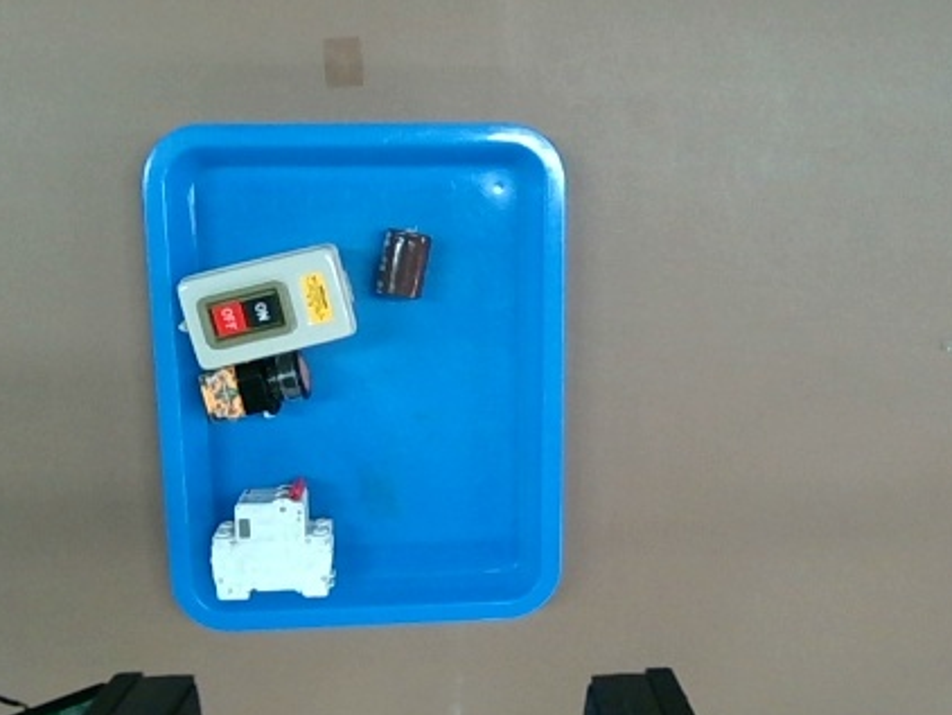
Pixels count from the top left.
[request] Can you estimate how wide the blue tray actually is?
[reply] 26.3 cm
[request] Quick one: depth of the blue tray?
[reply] 60.9 cm
